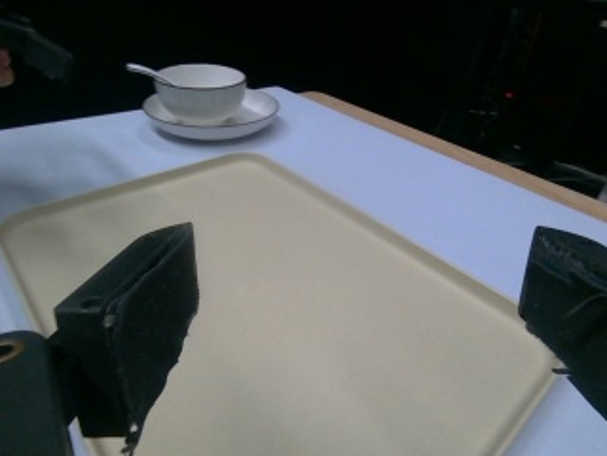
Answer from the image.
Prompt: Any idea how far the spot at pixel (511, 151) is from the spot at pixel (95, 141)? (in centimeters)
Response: approx. 194.5 centimeters

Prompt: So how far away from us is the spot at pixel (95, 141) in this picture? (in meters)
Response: approx. 0.510 meters

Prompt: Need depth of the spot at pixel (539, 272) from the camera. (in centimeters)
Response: approx. 8.5 centimeters

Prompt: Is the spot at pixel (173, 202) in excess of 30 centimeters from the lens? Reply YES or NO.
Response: YES

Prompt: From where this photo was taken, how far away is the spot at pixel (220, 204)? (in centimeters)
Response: approx. 40.5 centimeters

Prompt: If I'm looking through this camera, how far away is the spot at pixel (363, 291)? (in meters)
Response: approx. 0.311 meters

